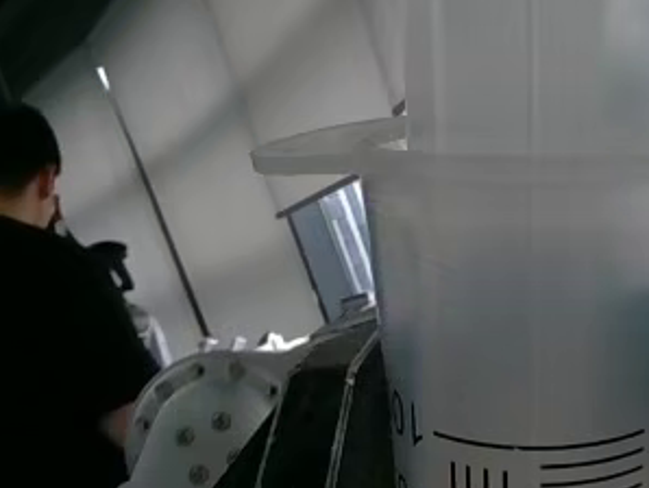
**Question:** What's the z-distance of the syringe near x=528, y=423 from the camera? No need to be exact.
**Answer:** The depth is 82 mm.

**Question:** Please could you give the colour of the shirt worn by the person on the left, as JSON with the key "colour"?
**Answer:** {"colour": "black"}

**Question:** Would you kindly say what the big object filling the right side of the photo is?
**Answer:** It looks like a large translucent plastic syringe with black markings.

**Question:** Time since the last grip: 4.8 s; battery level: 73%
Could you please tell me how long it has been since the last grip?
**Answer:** It has been 4.8 s since the last grip.

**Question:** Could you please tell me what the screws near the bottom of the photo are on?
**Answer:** On a pale, rounded part.

